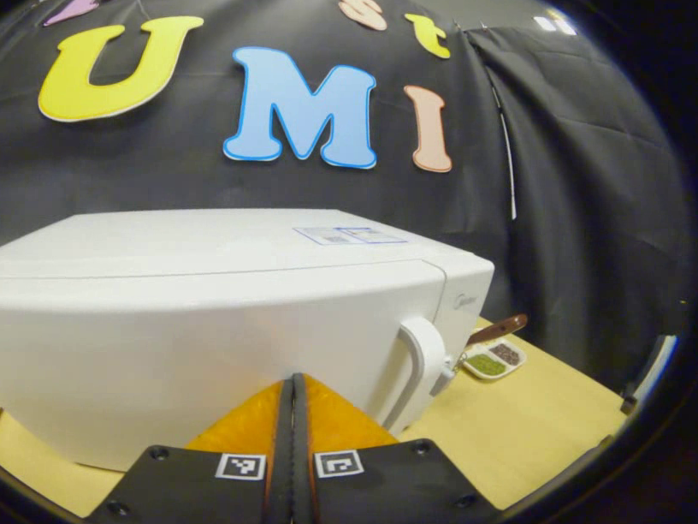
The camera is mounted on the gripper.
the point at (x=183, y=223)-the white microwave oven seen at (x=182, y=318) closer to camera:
white microwave oven seen at (x=182, y=318)
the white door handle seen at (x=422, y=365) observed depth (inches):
6.1
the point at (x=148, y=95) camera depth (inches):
12.3
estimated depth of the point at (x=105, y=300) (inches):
3.0
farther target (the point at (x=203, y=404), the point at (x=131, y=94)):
point at (x=131, y=94)
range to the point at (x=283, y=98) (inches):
18.8
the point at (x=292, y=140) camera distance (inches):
20.5
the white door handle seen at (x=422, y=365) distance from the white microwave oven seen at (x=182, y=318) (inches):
5.4
